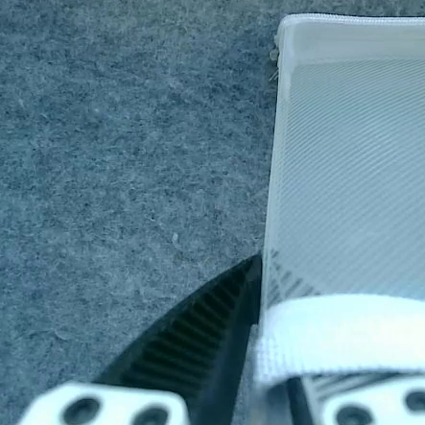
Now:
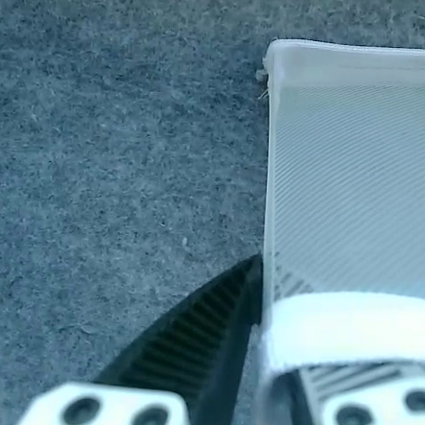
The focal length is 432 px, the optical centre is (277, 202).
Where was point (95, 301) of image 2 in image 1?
[73, 303]
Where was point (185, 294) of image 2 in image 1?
[173, 296]
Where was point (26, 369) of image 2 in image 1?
out of view
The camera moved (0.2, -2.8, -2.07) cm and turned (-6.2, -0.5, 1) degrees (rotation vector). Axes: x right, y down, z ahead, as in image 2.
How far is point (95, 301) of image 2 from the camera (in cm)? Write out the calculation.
Match in image 1: (73, 303)
Lens distortion: small
Without the rotation = (73, 303) rotated by (6.2, 0.5, -1) degrees = (83, 258)
Parallax in y = 258 - 301 = -43 px
Pixels from centre = 258 - 202 = 56 px
Depth = (focal length * move down - pixels from centre * move ahead) / parallax = (432 * (-2.8) - 56 * (-2.07)) / (-43) = (-1209.6 - (-115.92)) / (-43) = -1093.68 / (-43) = 25.4 cm
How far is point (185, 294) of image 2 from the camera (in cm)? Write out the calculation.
Match in image 1: (173, 296)
Lens distortion: small
Without the rotation = (173, 296) rotated by (6.2, 0.5, -1) degrees = (180, 250)
Parallax in y = 250 - 294 = -44 px
Pixels from centre = 250 - 202 = 48 px
Depth = (focal length * move down - pixels from centre * move ahead) / parallax = (432 * (-2.8) - 48 * (-2.07)) / (-44) = (-1209.6 - (-99.36)) / (-44) = -1110.24 / (-44) = 25.2 cm
